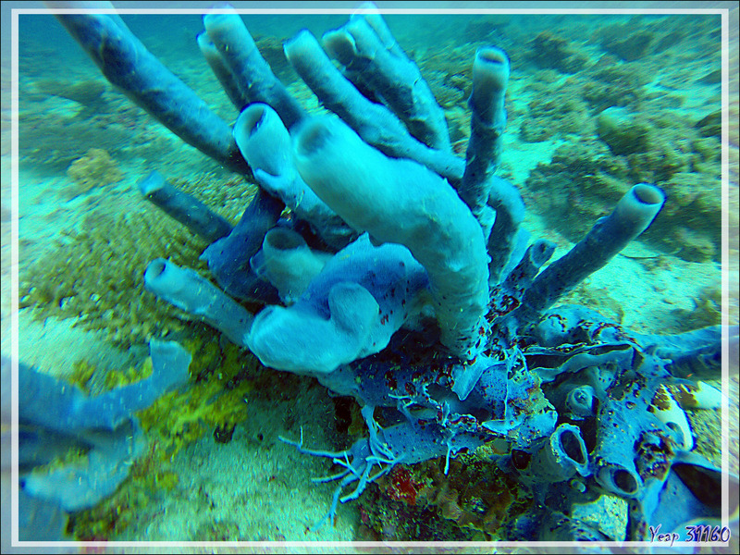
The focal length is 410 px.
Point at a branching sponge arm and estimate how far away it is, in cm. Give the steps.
Position in the image: (153, 86)
Opposite edges: (56, 14), (247, 169)
Size in pixels = √((247 − 56)² + (169 − 14)²) = 246 px
Real size ≈ 32.9 cm
Distance from the camera = focal length × real size / size in pixels = 410 × 32.9 / 246 = 54.8 cm
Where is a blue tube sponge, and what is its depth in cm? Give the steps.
Position in the image: (403, 219)
Opposite edges: (309, 119), (485, 312)
Size in pixels = √((485 − 309)² + (312 − 119)²) = 261 px
Real size ≈ 22.1 cm
Distance from the camera = focal length × real size / size in pixels = 410 × 22.1 / 261 = 34.7 cm
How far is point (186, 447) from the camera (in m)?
0.70
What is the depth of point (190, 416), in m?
0.70
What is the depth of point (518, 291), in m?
0.67
